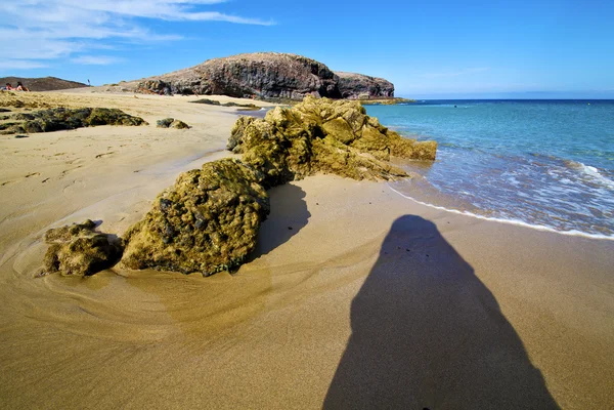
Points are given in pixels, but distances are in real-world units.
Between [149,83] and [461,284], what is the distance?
2133 inches

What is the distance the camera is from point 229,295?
261cm

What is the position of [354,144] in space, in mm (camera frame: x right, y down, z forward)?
(1555, -1990, 8938)

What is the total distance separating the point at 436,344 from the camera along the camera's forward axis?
2.18m

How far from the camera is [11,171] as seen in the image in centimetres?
497

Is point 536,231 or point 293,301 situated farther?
point 536,231

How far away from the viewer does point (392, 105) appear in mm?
68125

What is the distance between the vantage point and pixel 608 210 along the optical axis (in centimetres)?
503

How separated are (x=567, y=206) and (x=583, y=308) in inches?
140

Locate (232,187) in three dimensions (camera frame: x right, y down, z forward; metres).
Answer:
(-0.87, -0.21, 3.19)

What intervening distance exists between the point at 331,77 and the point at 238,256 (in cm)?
7776

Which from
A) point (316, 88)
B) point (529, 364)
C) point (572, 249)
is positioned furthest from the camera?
point (316, 88)

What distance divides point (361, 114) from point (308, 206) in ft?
19.7

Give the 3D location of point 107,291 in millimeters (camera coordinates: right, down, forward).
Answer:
(-1883, 818, 2588)

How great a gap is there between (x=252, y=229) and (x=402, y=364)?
6.15ft

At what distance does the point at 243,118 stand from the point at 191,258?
5728 millimetres

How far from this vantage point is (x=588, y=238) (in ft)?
13.0

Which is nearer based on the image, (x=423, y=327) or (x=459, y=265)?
(x=423, y=327)

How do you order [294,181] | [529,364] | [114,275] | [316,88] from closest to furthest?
[529,364] → [114,275] → [294,181] → [316,88]

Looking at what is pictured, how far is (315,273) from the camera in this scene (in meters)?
3.01

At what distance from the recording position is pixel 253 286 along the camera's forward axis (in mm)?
2758

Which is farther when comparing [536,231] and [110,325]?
[536,231]

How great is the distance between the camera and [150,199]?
4.19 m
